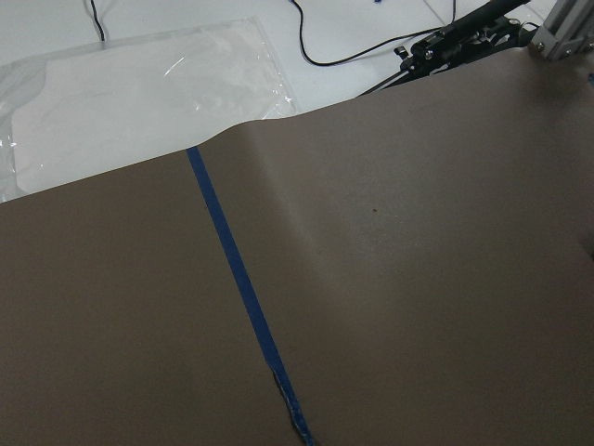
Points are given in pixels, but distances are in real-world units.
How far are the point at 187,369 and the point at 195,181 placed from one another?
0.15 meters

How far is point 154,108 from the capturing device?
532 millimetres

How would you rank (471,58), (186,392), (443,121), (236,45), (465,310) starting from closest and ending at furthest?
(186,392) → (465,310) → (443,121) → (471,58) → (236,45)

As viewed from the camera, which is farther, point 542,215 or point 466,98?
point 466,98

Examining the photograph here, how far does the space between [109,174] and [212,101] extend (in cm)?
21.9

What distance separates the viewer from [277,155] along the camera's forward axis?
0.38 meters

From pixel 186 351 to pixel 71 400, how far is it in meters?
0.08

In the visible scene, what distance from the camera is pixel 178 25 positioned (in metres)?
0.60

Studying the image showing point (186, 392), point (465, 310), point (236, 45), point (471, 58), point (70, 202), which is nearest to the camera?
point (186, 392)

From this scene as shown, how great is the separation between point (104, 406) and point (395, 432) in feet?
0.62

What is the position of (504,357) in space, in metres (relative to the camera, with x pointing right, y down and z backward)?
(0.146, 0.093, -0.304)

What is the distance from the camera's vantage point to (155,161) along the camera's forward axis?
1.214ft

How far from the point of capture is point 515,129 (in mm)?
402

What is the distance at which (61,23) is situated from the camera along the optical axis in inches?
23.39

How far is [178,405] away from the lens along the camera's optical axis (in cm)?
28.2

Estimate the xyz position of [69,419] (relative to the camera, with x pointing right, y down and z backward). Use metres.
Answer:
(-0.147, 0.125, -0.276)

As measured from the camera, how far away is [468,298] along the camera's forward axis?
0.32m

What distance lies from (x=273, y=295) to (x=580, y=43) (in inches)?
15.73

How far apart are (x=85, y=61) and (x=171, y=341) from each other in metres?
0.44

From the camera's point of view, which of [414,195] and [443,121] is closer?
[414,195]

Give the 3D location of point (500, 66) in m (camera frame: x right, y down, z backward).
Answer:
(0.207, -0.162, -0.438)

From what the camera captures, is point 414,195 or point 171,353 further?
point 414,195

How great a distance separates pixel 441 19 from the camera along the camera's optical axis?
2.111 feet
